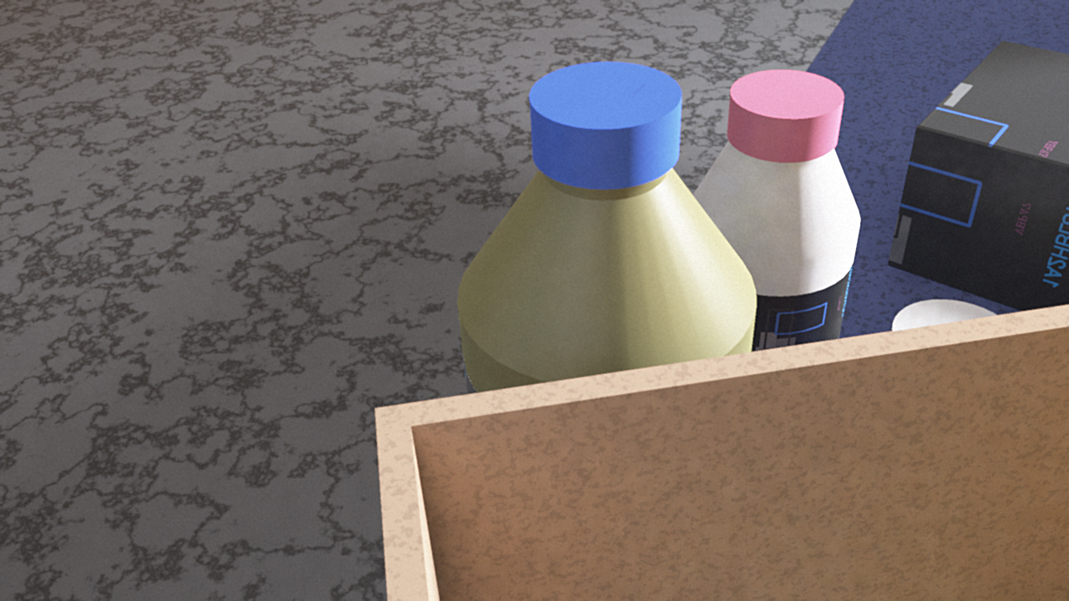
Tell me the distance from the viewpoint to the surface at x=845, y=555. (Unit: cm) Reply in plain English. About 22.6 cm.
Is the surface at x=898, y=476 farther from the camera than the surface at x=727, y=229? No.
depth from camera for the surface at x=595, y=461
(Unit: cm) Reply in plain English. Around 19.4 cm.
What is the depth value of the surface at x=468, y=281? (Unit: cm) Reply in plain English. Looks like 22.3 cm.
If I'm looking through this camera, how far away is the surface at x=734, y=376? (Unit: cm) Reply in plain English. That's 18.7 cm.
Taking depth into account, what's the distance between the surface at x=198, y=417 and the surface at x=468, y=281? (Unit: cm) Reply in plain English. About 120.8 cm apart.
is the surface at x=198, y=417 closer than 300 cm to the camera Yes.
